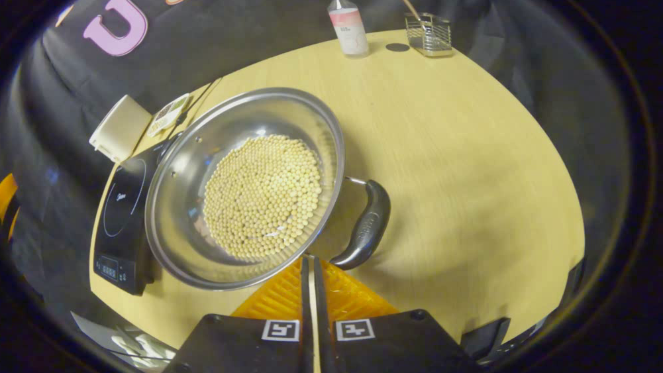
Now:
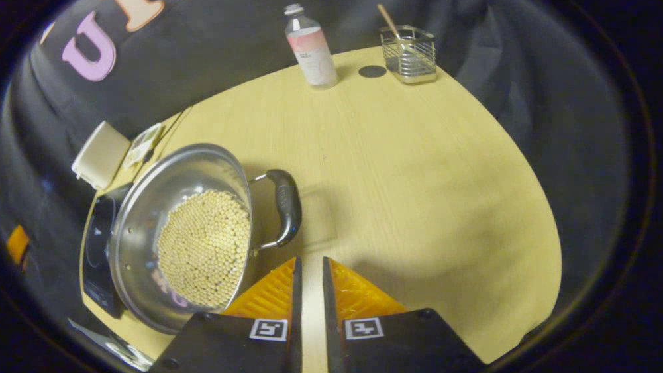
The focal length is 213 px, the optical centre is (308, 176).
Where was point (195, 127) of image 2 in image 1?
[231, 92]
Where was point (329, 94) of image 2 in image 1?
[363, 62]
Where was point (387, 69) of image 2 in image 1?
[410, 46]
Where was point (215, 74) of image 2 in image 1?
[250, 47]
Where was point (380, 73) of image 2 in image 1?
[404, 49]
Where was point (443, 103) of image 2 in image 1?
[460, 72]
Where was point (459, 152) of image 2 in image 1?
[476, 105]
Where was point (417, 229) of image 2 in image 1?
[456, 153]
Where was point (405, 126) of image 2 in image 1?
[432, 86]
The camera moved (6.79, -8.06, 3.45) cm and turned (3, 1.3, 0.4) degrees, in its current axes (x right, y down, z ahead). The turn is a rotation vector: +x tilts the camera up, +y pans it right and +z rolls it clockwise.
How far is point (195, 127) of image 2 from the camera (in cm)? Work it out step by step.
Same point in image 1: (231, 92)
Lens distortion: too large to triangulate
Depth by eye ≈ 45.5 cm
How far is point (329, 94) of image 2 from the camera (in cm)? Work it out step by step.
Same point in image 1: (363, 62)
Lens distortion: too large to triangulate
Depth by eye ≈ 35.2 cm
